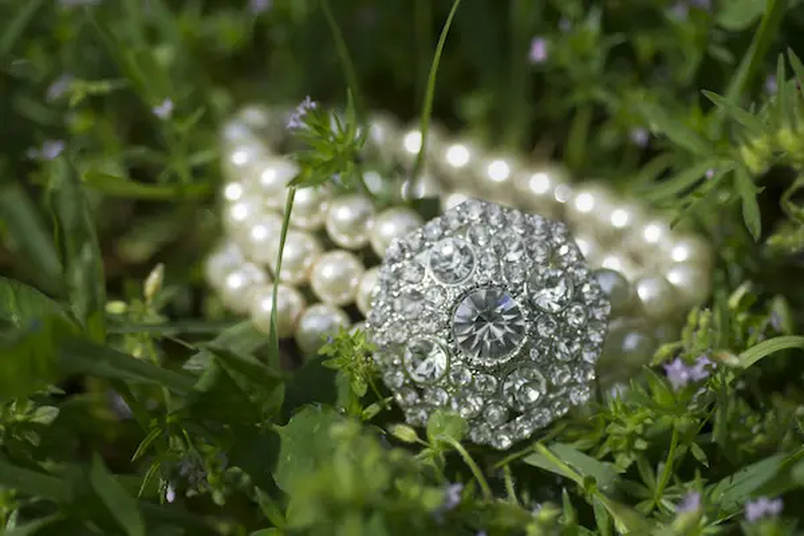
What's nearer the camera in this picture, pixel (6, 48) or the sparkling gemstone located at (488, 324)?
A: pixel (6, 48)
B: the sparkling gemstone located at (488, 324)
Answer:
B
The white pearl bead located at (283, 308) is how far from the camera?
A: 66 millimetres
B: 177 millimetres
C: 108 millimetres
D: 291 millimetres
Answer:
B
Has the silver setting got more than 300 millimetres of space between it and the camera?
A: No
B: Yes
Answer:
A
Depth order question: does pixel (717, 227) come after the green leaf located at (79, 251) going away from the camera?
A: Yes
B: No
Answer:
A
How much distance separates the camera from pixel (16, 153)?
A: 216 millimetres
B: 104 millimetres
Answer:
A
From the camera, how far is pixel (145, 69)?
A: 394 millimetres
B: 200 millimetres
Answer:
B
